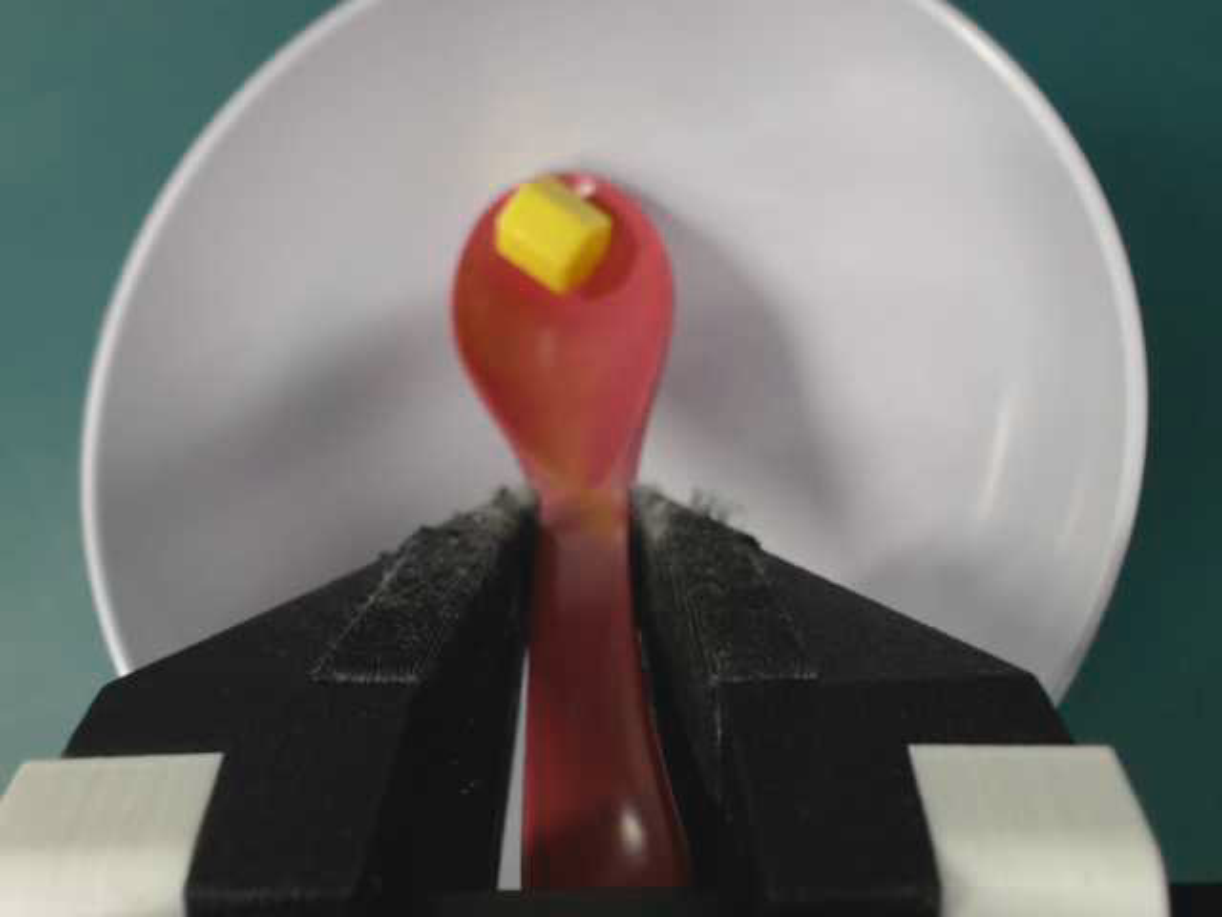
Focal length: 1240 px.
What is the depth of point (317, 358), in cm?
22.0
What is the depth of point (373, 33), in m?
0.21
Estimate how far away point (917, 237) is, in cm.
19.8
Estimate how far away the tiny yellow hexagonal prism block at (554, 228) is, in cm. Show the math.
Physical size: about 1.7 cm
Opposite edges: (524, 273), (578, 194)
Size in pixels = sqrt((578 - 524)^2 + (273 - 194)^2) = 96 px
Depth = focal length * physical size / size in pixels = 1240 * 1.7 / 96 = 22.0 cm
